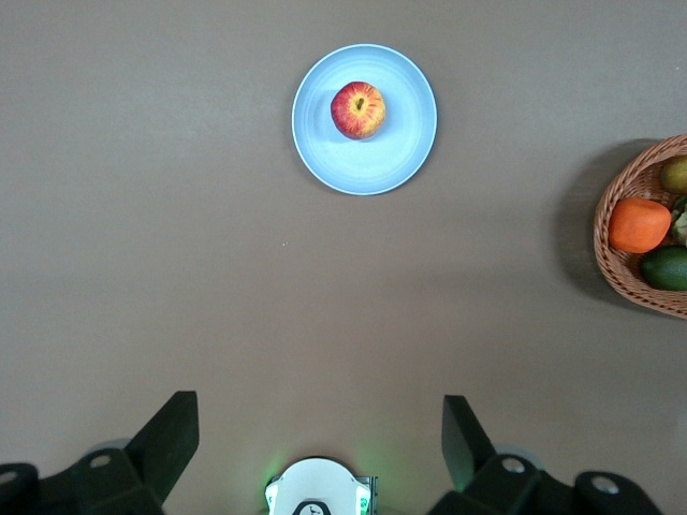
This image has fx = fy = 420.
- how far is point 96,294 from point 582,123 in real life
(in cm) No need to be exact.
= 79
- Determine whether point 389,369 is located at a distance greater than 40 centimetres from the camera.
= Yes
- Tell me the distance from the camera to point 582,123. (in cm) No need to be exact.
= 59
- Please determine how far apart point 389,369 and point 125,485 are. (in cm) No need to be exact.
= 62
- Which is nearer to the camera, would you say: point 125,485 or point 620,18?
= point 125,485
- Give the 3D distance separating point 106,208 and point 620,18. (in cm) No need to be exact.
= 78
